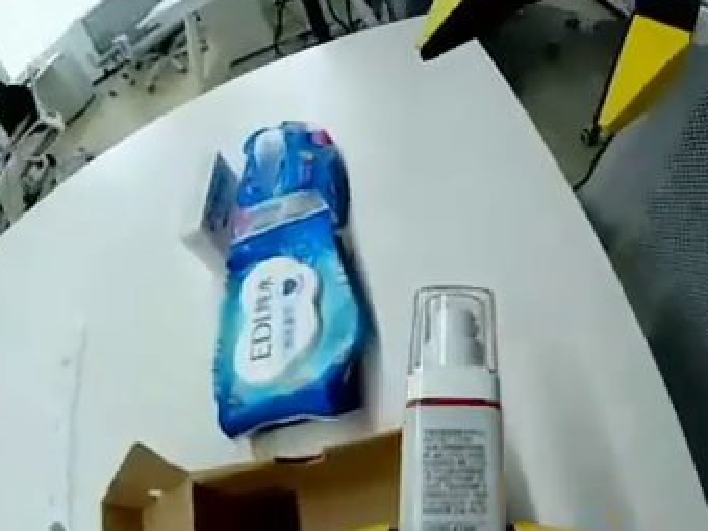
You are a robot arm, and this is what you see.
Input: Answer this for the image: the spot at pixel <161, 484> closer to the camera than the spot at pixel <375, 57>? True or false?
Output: true
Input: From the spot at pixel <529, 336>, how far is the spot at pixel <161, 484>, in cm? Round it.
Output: 28 cm
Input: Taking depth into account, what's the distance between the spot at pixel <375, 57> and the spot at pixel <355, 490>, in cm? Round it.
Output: 56 cm
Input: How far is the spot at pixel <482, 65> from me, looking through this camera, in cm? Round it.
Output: 51 cm
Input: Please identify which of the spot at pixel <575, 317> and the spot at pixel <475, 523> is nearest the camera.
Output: the spot at pixel <475, 523>
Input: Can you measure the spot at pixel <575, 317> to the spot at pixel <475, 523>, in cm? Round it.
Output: 24 cm
